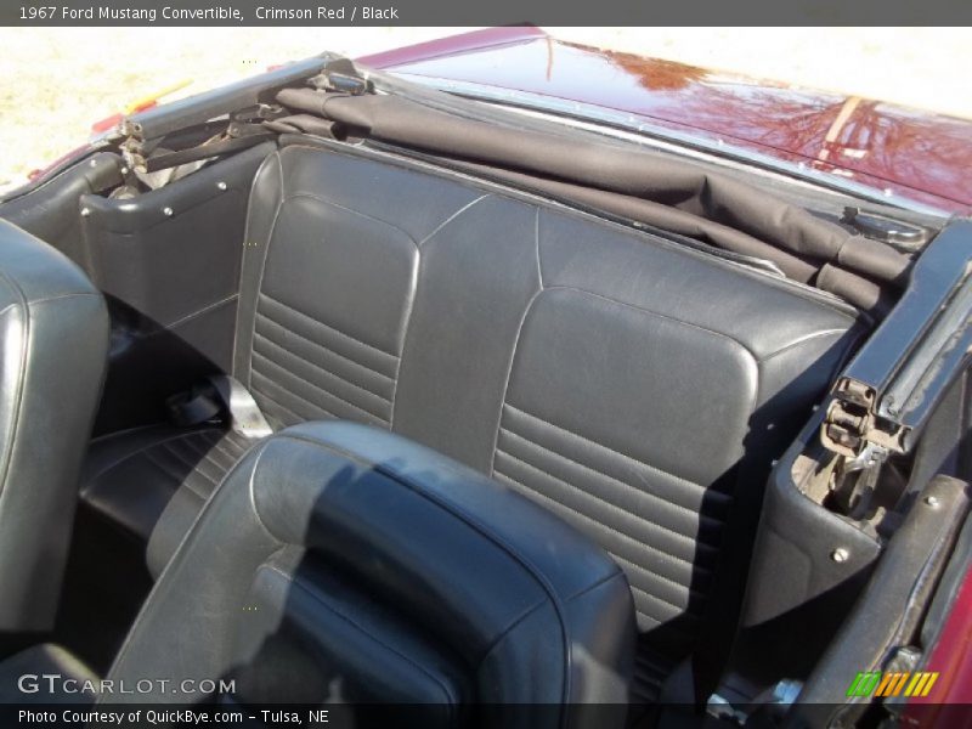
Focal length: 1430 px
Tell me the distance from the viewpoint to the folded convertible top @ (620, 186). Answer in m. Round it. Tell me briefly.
Looking through the camera, the folded convertible top @ (620, 186) is about 2.4m away.
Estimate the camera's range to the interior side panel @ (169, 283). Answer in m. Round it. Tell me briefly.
The interior side panel @ (169, 283) lies at roughly 2.7m from the camera.
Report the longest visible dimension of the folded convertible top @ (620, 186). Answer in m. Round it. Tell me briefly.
Physically, the folded convertible top @ (620, 186) is about 1.1m in length.
